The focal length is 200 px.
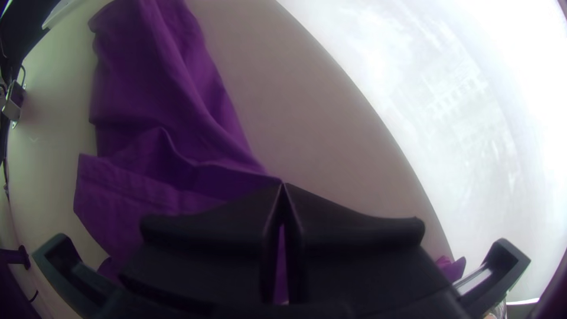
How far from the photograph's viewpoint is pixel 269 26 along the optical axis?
0.998 ft

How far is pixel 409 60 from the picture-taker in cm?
37.0

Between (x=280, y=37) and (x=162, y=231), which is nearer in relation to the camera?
(x=162, y=231)

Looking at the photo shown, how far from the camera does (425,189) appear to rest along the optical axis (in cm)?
27.4

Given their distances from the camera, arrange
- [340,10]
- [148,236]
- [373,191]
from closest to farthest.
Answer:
[148,236]
[373,191]
[340,10]

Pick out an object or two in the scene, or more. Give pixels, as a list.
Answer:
- shirt (160,106)

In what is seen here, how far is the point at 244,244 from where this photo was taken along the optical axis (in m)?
0.037

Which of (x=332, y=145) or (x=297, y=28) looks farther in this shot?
(x=297, y=28)

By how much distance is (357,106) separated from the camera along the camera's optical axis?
28.1cm

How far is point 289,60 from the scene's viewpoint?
0.932 feet

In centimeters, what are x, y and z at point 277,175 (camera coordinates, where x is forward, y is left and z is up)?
(22.5, 0.8, -4.4)

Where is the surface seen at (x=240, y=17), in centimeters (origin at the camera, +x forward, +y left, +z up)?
(30.0, 7.5, 20.2)

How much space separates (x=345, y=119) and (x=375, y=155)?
0.066 metres

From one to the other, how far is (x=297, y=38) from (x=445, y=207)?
0.408 metres

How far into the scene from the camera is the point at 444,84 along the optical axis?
329 millimetres

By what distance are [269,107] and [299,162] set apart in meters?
0.078

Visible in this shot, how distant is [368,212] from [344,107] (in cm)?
14.7

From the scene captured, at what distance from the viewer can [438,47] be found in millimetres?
306
